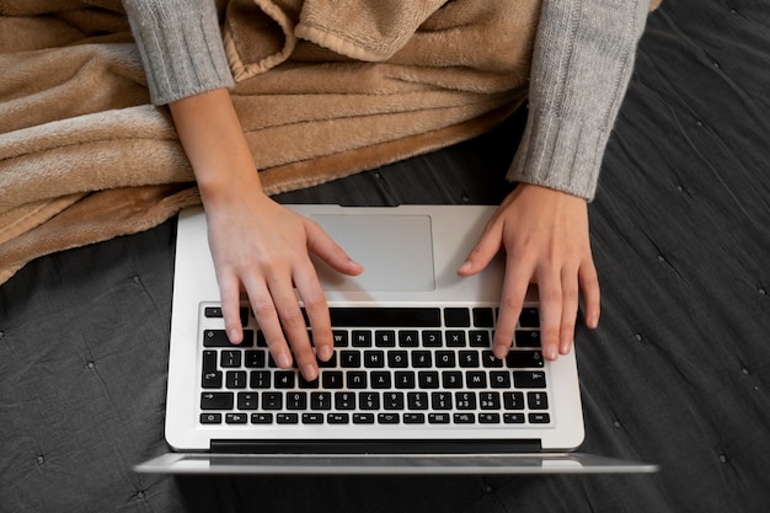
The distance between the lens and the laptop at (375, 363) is 91 centimetres.
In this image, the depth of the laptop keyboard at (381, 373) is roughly 91 centimetres.
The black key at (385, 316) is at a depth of 93 centimetres.
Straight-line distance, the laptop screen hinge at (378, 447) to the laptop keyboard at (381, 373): 6 centimetres.
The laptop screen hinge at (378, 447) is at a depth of 89 centimetres.
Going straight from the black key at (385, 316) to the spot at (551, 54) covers 27 centimetres.
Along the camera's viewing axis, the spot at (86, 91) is 97 centimetres out.
